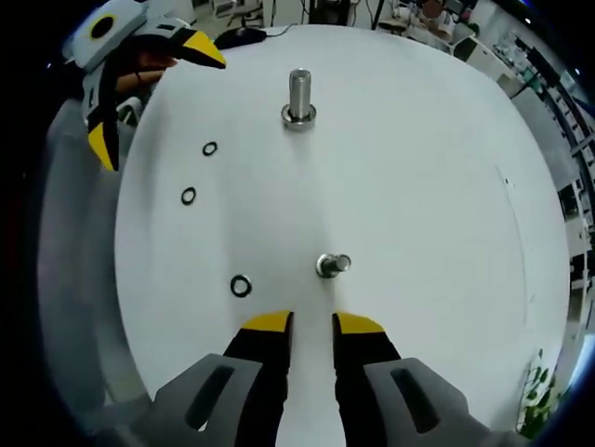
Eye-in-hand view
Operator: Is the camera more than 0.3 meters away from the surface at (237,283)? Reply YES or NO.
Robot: NO
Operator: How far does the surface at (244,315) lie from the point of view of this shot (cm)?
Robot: 14.7 centimeters, roughly.
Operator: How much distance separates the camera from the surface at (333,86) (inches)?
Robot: Close to 8.4 inches.
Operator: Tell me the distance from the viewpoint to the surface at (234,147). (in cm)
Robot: It's about 18.4 centimeters away.
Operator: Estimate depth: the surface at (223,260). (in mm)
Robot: The surface at (223,260) sits about 157 millimeters away.
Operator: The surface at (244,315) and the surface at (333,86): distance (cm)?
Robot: Straight line: 28.5 centimeters.
